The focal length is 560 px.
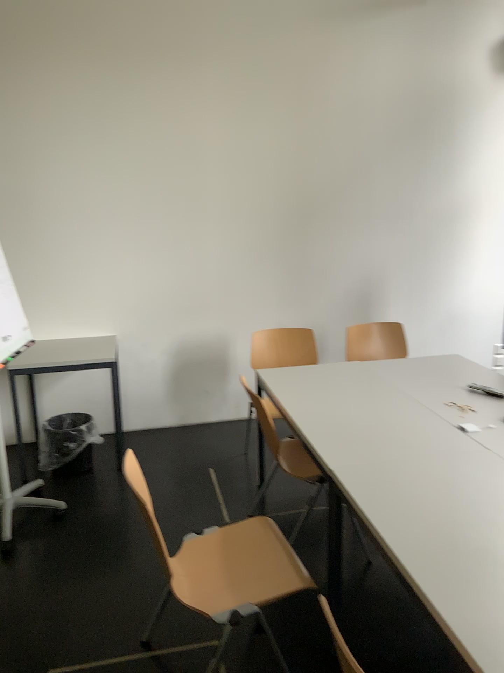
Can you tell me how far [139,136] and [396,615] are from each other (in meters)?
3.10

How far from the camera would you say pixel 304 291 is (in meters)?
4.16

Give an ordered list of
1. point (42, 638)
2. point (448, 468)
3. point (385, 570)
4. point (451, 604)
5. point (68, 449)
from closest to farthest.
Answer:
point (451, 604)
point (448, 468)
point (42, 638)
point (385, 570)
point (68, 449)

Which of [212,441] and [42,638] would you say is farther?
[212,441]

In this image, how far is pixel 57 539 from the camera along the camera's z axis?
108 inches

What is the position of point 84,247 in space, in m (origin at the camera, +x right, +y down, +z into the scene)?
(-1.12, -0.55, 3.75)

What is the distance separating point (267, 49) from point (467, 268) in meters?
2.21

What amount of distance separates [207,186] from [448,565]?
303cm

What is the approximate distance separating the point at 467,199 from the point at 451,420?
259 centimetres

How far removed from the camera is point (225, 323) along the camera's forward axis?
4090 millimetres

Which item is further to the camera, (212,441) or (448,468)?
(212,441)

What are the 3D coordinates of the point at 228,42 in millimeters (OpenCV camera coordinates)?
(-149, -1889, 3689)

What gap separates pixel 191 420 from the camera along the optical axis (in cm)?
419

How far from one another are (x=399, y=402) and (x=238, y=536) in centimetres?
95

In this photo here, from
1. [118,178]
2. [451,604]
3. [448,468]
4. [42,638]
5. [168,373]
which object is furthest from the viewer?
[168,373]

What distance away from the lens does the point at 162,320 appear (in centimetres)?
398

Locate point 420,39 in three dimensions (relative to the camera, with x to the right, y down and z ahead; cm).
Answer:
(120, -206, 398)

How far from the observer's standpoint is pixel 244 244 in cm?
400

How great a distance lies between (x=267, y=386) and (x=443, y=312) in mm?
2280

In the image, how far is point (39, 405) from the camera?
12.7 feet

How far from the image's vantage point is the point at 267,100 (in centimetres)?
382

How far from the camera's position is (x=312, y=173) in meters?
4.00

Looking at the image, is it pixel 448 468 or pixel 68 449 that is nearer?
pixel 448 468
